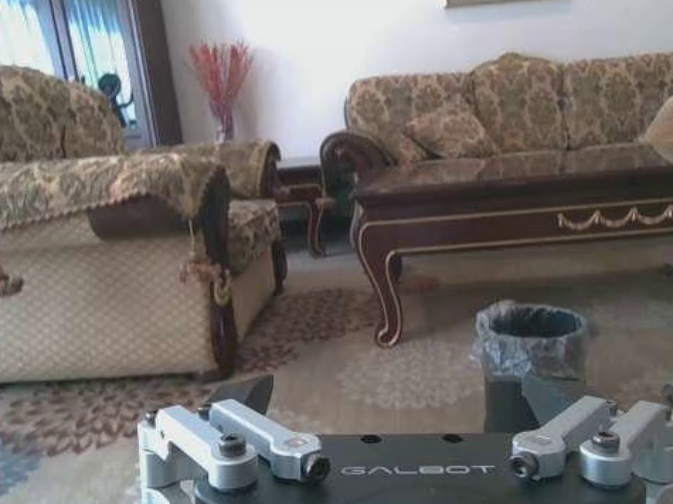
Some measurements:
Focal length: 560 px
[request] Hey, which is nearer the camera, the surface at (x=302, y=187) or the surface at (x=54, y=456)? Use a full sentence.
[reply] In this photo, of the surface at (x=302, y=187) and the surface at (x=54, y=456), the one closer to the camera is the surface at (x=54, y=456).
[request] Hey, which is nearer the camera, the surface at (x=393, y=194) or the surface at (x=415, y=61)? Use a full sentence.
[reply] In this photo, of the surface at (x=393, y=194) and the surface at (x=415, y=61), the one closer to the camera is the surface at (x=393, y=194).
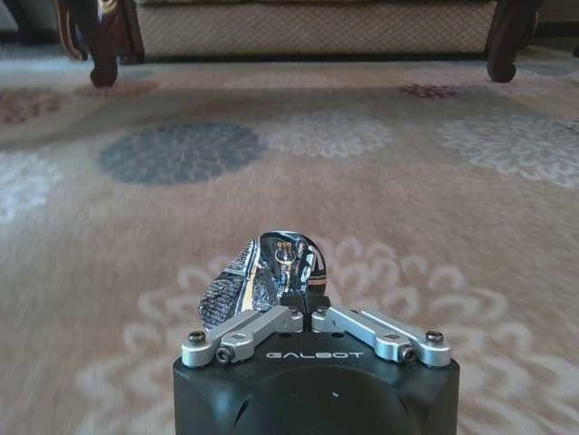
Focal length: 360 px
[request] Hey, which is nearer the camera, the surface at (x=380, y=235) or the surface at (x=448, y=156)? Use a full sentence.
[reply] In this photo, of the surface at (x=380, y=235) and the surface at (x=448, y=156), the one closer to the camera is the surface at (x=380, y=235).
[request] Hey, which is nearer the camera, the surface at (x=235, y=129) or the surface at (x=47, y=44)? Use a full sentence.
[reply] In this photo, of the surface at (x=235, y=129) and the surface at (x=47, y=44), the one closer to the camera is the surface at (x=235, y=129).
